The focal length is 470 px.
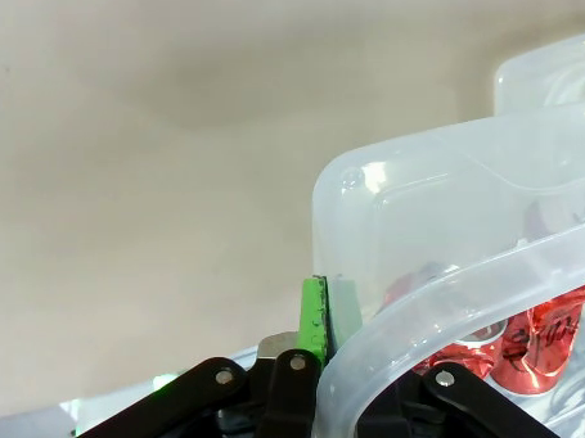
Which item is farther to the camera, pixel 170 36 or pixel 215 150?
pixel 215 150

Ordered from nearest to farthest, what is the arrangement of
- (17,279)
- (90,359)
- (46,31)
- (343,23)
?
(46,31) → (343,23) → (17,279) → (90,359)

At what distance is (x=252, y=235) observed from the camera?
39.3cm

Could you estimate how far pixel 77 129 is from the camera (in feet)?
1.006

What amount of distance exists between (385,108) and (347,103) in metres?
0.032

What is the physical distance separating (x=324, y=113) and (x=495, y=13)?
16.7 cm

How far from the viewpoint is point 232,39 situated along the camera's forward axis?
0.982ft

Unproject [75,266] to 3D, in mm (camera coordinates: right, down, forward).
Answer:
(-185, 42, 368)

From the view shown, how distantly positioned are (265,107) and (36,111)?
16.8cm

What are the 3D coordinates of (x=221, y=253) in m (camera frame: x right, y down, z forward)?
(-0.061, 0.030, 0.395)

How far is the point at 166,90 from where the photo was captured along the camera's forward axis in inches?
12.15

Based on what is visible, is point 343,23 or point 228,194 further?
point 228,194

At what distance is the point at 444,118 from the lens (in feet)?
1.224

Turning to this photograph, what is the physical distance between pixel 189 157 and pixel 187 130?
22 mm

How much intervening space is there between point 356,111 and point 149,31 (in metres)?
0.166

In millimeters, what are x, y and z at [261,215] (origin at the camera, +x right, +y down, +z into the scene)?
(-25, -3, 383)

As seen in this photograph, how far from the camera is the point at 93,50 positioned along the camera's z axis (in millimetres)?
281

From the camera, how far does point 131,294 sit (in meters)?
0.397

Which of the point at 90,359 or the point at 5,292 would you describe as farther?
the point at 90,359

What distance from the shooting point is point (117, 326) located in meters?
0.414

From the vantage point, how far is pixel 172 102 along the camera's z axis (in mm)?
314

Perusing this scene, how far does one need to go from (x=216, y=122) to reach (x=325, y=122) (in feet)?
0.273

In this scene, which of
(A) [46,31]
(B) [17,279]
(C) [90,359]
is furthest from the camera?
(C) [90,359]
